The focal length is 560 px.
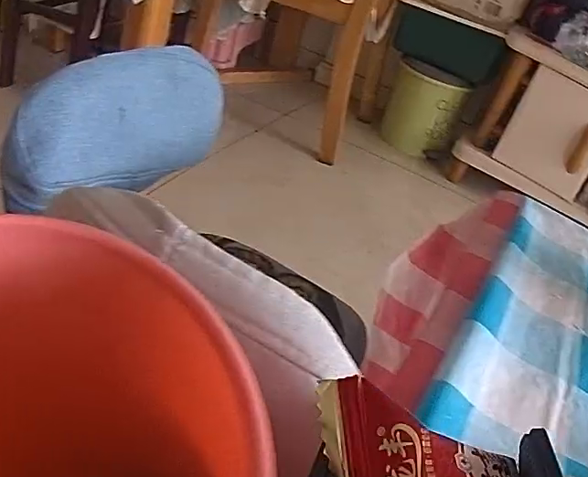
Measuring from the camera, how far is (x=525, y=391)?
278mm

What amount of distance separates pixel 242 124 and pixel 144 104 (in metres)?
1.016

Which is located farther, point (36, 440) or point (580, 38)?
point (580, 38)

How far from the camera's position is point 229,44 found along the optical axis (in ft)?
5.420

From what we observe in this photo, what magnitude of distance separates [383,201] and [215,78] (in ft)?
2.698

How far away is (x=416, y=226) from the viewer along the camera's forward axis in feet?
4.226

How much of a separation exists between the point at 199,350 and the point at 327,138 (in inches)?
48.23

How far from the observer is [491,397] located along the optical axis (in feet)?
0.885

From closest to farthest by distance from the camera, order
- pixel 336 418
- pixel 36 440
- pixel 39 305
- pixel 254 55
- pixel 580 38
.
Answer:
pixel 336 418 < pixel 39 305 < pixel 36 440 < pixel 580 38 < pixel 254 55

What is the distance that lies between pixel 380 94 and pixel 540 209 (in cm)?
122.4

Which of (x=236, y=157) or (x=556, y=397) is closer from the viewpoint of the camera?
(x=556, y=397)

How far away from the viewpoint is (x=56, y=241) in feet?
0.726

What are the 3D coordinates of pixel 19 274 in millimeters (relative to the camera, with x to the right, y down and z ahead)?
(-120, 12, 223)

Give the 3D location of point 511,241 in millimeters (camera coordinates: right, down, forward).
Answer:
(159, 1, 394)

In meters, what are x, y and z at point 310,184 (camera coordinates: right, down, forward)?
(0.037, -0.128, 1.335)

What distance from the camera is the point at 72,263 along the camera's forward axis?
0.223m

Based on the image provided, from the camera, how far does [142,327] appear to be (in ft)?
0.710

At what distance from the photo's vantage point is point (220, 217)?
3.809 ft

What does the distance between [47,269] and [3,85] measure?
58.49 inches

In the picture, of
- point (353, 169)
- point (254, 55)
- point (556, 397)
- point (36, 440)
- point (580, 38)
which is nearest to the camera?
point (36, 440)

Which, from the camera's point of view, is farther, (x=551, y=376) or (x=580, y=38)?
(x=580, y=38)

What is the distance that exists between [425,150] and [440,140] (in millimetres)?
50

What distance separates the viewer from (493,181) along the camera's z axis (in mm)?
1543
